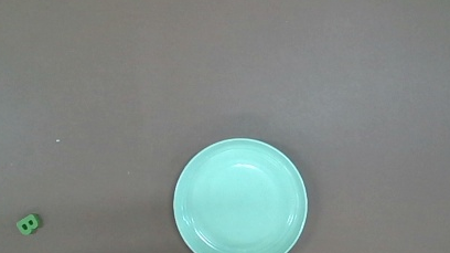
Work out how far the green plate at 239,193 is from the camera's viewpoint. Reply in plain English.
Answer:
From the viewpoint of this photo, the green plate at 239,193 is 652 millimetres away.
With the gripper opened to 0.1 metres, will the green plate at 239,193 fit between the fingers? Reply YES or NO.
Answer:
NO
